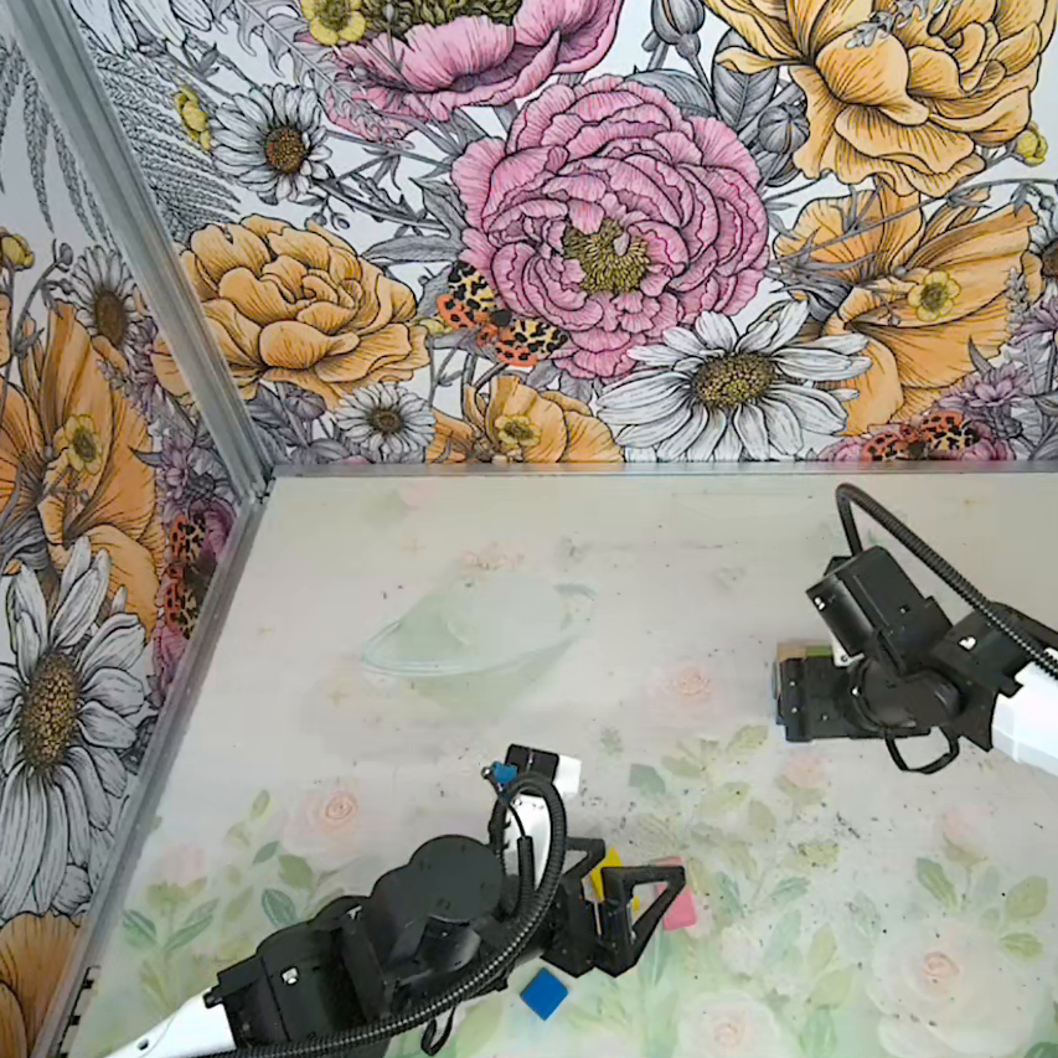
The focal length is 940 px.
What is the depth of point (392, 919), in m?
0.519
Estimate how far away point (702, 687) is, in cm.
102.7
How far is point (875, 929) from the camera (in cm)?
86.5
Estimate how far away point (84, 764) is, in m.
0.920
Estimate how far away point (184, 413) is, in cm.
111.7
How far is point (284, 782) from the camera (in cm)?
95.5
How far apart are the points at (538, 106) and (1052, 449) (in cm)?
78.9
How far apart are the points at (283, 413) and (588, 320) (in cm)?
42.4
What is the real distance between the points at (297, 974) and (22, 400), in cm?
59.2
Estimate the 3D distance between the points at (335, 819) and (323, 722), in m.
0.141
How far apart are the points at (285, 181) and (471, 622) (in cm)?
50.5
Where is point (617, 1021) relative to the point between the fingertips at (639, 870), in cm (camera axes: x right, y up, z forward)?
-2.2, -16.3, 9.6
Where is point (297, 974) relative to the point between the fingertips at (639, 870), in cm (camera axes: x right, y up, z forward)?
-19.3, -0.2, -17.3
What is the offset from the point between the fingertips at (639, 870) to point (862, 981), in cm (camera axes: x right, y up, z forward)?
19.4, -13.8, 11.8
